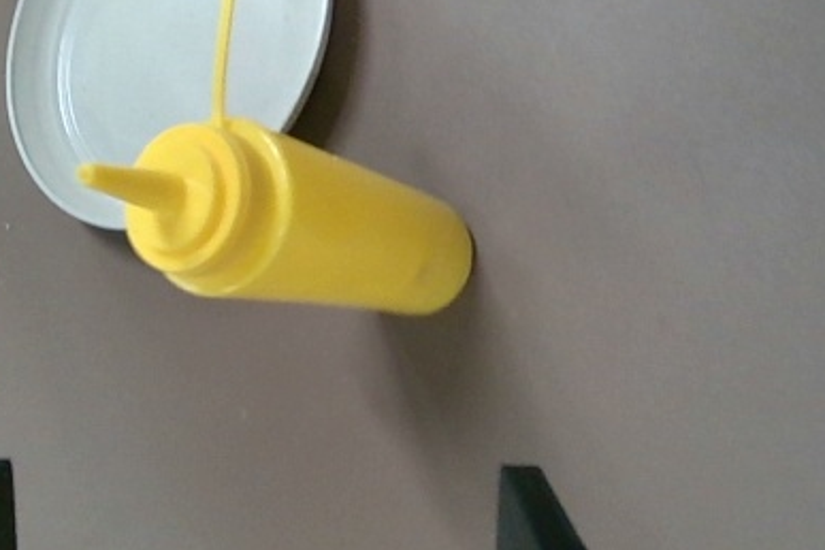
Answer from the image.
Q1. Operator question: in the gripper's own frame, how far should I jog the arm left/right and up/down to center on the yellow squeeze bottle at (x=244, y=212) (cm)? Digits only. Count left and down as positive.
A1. [0.7, -4.8]

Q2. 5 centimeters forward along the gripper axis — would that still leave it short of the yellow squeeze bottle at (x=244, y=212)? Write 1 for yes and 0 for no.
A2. 0

